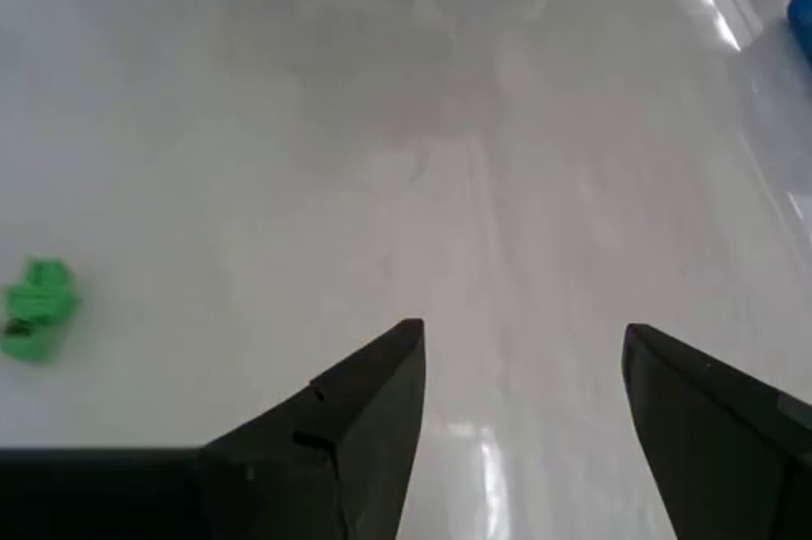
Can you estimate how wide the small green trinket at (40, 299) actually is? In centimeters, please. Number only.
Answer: 2.5
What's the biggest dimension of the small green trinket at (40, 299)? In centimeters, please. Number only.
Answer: 3.5
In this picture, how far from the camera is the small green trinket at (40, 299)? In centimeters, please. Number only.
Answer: 18.5
